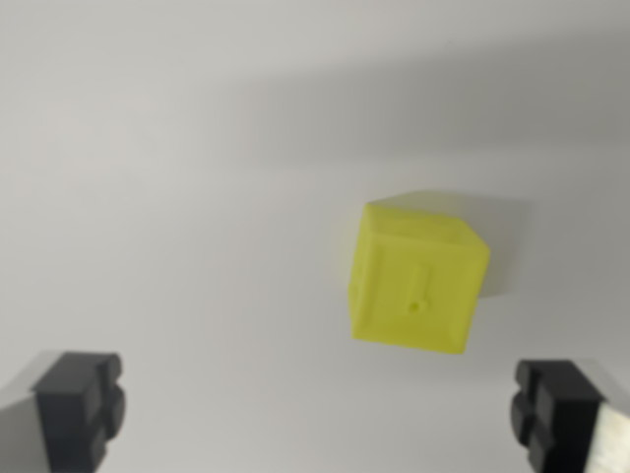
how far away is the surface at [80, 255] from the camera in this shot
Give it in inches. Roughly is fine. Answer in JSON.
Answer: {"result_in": 11}
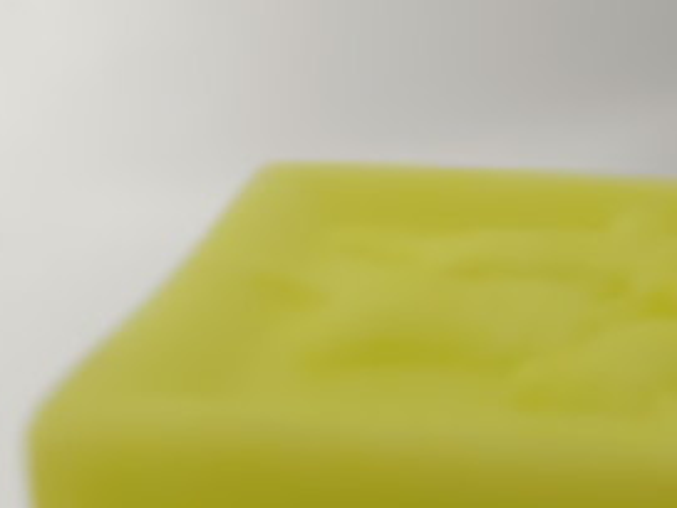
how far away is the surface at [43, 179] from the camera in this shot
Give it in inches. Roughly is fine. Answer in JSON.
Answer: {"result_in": 9}
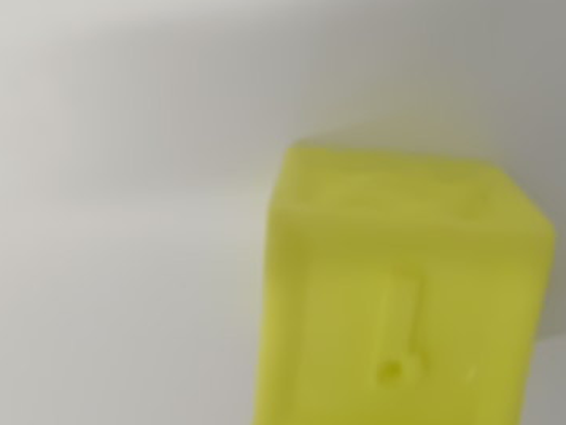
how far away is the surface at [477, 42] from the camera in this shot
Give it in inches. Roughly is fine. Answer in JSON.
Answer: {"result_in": 8}
